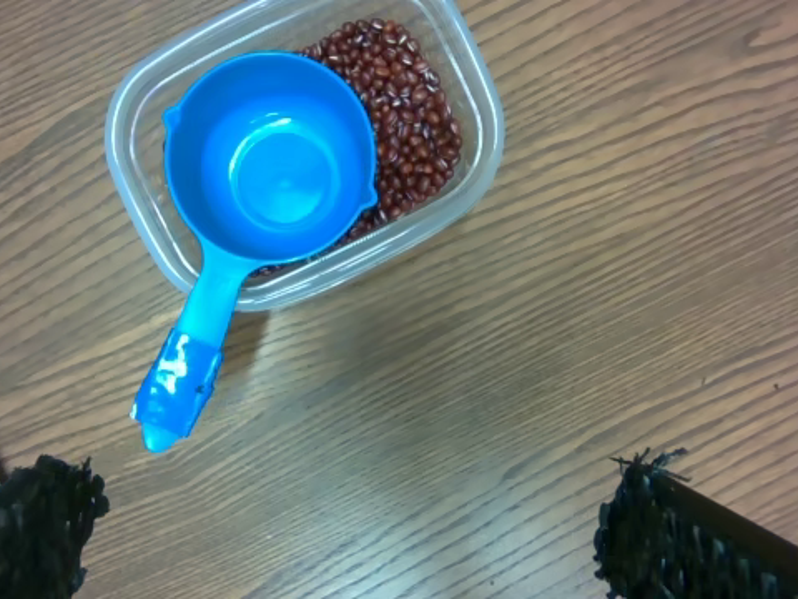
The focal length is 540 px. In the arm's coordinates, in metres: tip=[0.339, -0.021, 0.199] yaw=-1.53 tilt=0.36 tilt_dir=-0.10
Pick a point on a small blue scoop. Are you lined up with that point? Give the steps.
Small blue scoop: pixel (270, 143)
Spot straight below the gripper: (339, 331)
Offset right in the image ≈ -0.034 m
Offset up in the image ≈ 0.096 m
Image right, in the arm's axes = (cos(yaw), sin(yaw)) = (cos(-1.53), sin(-1.53)) = (0.041, -0.999)
Image up, in the arm's axes = (-sin(yaw), cos(yaw)) = (0.999, 0.041)
Move = offset right · image right + offset up · image up = -0.034 · (0.041, -0.999) + 0.096 · (0.999, 0.041) = (0.095, 0.038) m
Target = tip + move = (0.339, -0.021) + (0.095, 0.038) = (0.434, 0.017) m
Distance to move = √(0.095² + 0.038²) = 0.102 m
Lined up (within 0.02 m)? 0.102 ≥ 0.02, so no
